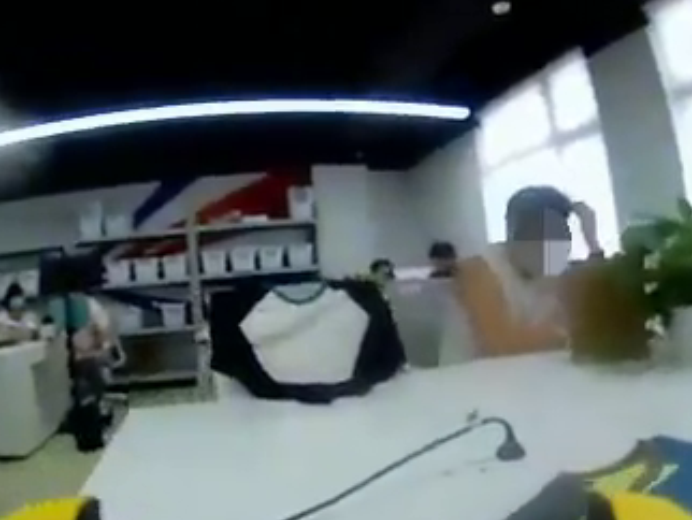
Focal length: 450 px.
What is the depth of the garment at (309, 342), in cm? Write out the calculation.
True span ≈ 46.4 cm
Endpoints: (214, 347), (398, 338)
Span in the image = √((398 − 214)² + (347 − 338)²) = 184 px
Depth = focal length × true span ÷ span in the image = 450 × 46.4 ÷ 184 = 113.5 cm
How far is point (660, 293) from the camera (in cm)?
82.9
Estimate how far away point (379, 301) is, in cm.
118.6
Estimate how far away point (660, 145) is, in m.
2.217
